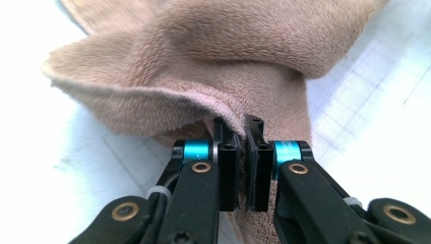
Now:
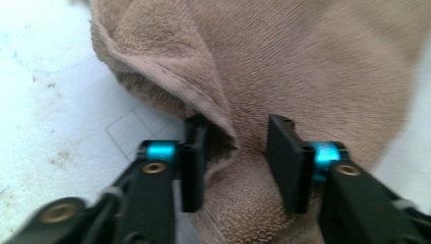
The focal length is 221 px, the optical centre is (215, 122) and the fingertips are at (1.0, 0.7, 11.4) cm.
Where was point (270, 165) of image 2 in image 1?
[245, 164]
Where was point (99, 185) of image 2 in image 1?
[97, 186]
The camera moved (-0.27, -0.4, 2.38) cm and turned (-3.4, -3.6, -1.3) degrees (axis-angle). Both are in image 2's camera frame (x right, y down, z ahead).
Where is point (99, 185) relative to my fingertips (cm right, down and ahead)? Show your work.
Same point in image 1: (97, 186)
Lens distortion: small
Corrected for the turn = (97, 186) rotated by (3.4, 3.6, 1.3) degrees = (115, 168)
Disparity in y = 168 − 185 = -17 px
Pixels from centre = 168 − 122 = 46 px
Depth = (focal length × move down − pixels from centre × move ahead) ÷ disparity = (221 × (-0.4) − 46 × 2.38) ÷ (-17) = (-88.4 − 109.48) ÷ (-17) = -197.88 ÷ (-17) = 11.6 cm
Right of the camera = (x − centre x) × depth ÷ focal length = (99 − 215) × 11.6 ÷ 221 = -6.1 cm
Down from the camera = (y − centre y) × depth ÷ focal length = (185 − 122) × 11.6 ÷ 221 = 3.3 cm
From the fingertips = (right, down, depth) − fingertips = (-6.1, 3.3, 11.6) − (1.0, 0.7, 11.4) = (-7.1, 2.6, 0.2) cm
Is that point where the fingertips would close? no
